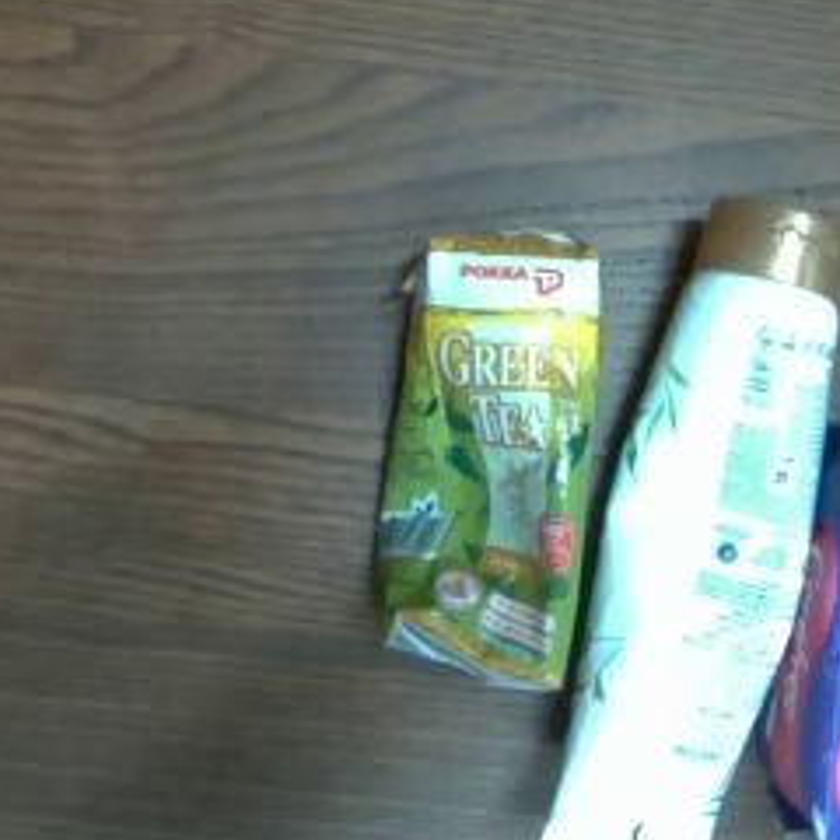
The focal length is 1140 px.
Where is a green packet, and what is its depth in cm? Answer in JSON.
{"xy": [491, 460], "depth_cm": 34.0}
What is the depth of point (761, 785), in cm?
38.3
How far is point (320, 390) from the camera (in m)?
0.381
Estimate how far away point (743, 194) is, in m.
0.401
